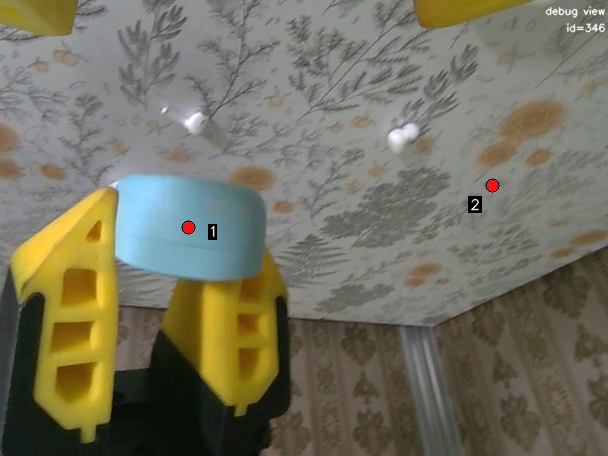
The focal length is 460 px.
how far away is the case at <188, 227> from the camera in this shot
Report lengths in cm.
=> The case at <188, 227> appears at a camera distance of 11.4 cm.
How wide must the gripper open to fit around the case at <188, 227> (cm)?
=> To fit around the case at <188, 227>, the fingers should spread 2.5 cm.
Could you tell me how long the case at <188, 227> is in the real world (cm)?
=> The longest visible dimension of the case at <188, 227> is 4.1 cm.
